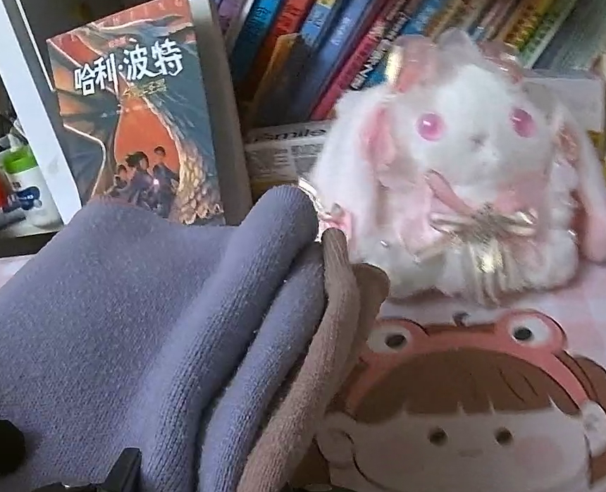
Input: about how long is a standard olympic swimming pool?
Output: an olympic swimming pool is 50 metres long.
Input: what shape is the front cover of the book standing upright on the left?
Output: it's a rectangle, taller than it is wide.
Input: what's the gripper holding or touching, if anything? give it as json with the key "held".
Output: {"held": "folded purple and brown knit fabric"}
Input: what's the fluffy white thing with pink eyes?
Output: a plush bunny
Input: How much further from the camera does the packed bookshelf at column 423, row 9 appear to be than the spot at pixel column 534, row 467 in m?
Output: about 0.192 metres
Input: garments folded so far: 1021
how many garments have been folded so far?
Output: 1021 garments
